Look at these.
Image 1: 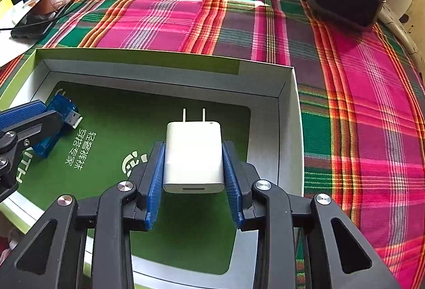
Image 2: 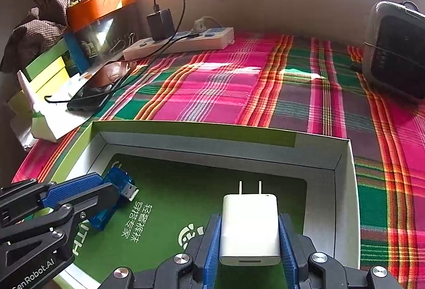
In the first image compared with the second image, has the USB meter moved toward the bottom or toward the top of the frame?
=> toward the top
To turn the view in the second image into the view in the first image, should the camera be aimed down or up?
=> down
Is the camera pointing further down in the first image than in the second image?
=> yes
